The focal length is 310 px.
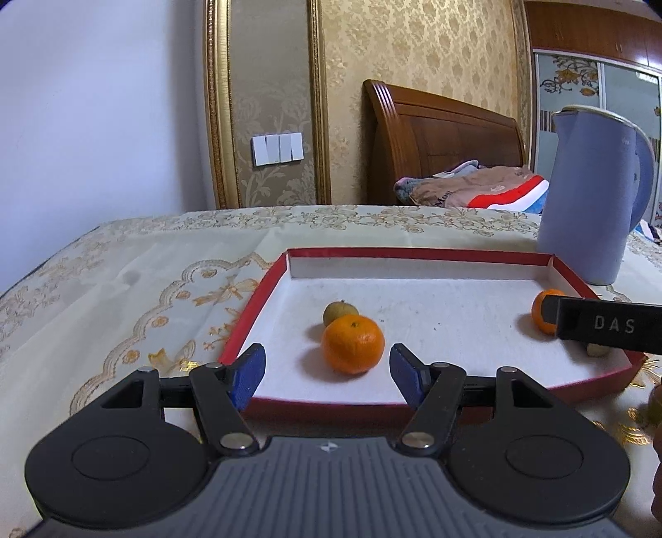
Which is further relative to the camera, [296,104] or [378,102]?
[378,102]

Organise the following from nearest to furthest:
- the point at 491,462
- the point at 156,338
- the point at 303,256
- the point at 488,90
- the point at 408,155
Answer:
the point at 491,462, the point at 156,338, the point at 303,256, the point at 408,155, the point at 488,90

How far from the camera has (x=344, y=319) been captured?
0.221m

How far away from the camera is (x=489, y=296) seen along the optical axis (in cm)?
29.4

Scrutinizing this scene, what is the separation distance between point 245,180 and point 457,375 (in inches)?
35.80

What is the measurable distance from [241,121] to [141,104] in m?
0.315

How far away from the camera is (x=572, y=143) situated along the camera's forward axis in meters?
0.289

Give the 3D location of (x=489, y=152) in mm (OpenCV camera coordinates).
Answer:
(1044, -792, 1702)

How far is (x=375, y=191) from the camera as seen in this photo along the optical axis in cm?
123.8

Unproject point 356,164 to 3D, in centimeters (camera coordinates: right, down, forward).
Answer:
(11.6, -44.5, 119.6)

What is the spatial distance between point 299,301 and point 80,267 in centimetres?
41.2

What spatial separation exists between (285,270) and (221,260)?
5.08 inches

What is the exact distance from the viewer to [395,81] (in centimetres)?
118.6

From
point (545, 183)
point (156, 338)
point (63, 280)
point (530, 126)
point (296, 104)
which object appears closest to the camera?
point (156, 338)

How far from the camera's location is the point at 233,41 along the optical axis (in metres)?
0.689

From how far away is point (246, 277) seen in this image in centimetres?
34.2

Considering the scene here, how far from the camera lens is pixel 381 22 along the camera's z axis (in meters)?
1.017

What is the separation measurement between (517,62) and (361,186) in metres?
2.347

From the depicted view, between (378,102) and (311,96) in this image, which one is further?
(378,102)

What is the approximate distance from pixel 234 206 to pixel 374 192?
2.012ft

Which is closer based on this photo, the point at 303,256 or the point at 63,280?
the point at 303,256

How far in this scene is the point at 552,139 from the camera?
262.2cm

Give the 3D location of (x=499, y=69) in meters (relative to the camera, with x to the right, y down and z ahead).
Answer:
(1.355, -1.627, 1.770)
